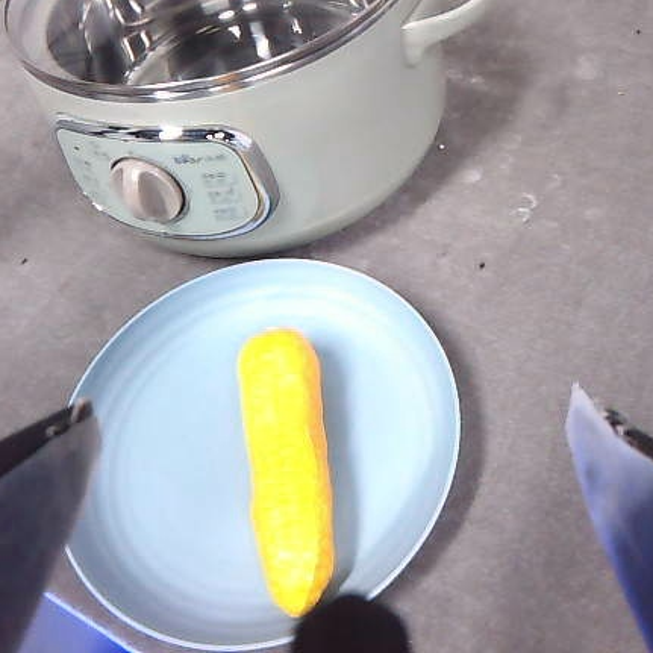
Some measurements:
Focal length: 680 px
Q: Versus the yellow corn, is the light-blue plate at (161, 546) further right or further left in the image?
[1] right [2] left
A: [2] left
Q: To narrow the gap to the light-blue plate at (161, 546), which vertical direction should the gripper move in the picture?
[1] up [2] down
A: [2] down
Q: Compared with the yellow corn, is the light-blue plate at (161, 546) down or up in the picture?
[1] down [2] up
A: [1] down
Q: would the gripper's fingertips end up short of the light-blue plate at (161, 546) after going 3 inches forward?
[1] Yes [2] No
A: [1] Yes
